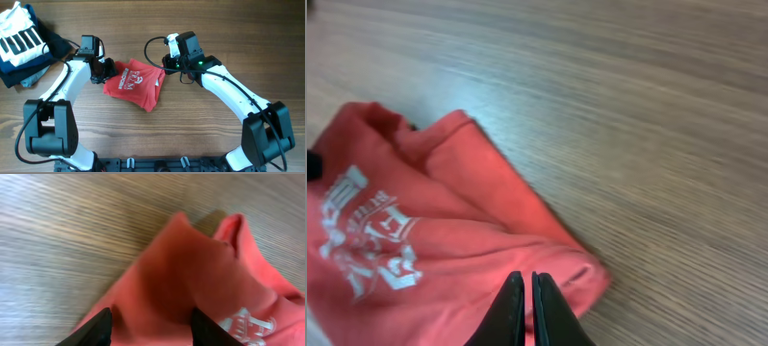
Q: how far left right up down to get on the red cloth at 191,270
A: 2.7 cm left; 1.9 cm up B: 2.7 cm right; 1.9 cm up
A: B: 2.7 cm right; 1.9 cm up
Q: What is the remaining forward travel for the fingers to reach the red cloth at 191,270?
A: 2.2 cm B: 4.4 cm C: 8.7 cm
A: A: 2.2 cm
